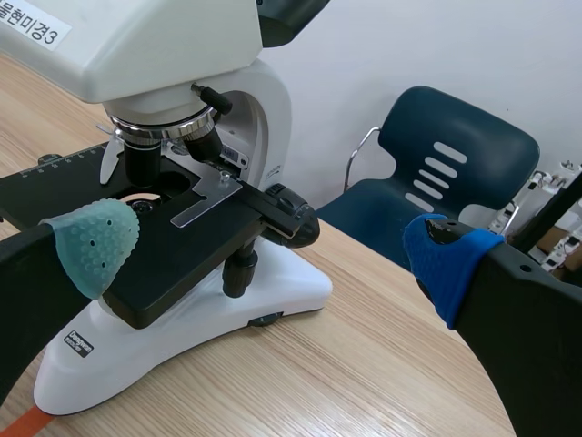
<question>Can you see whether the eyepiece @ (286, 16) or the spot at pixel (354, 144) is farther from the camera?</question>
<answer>spot at pixel (354, 144)</answer>
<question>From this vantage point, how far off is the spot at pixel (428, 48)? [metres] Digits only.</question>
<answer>1.112</answer>
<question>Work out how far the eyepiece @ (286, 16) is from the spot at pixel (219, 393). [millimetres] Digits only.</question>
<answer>320</answer>
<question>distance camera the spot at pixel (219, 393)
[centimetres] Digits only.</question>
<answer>33.5</answer>
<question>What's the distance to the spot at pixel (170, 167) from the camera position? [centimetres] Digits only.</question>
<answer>28.0</answer>
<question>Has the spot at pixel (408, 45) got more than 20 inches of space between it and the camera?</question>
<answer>yes</answer>
